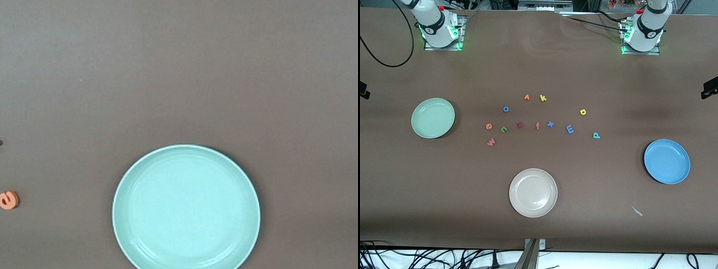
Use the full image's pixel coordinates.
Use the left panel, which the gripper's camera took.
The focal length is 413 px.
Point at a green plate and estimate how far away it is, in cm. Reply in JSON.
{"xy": [186, 215], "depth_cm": 56.8}
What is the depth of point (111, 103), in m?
0.549
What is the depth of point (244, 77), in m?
0.536
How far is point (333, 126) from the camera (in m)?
0.544
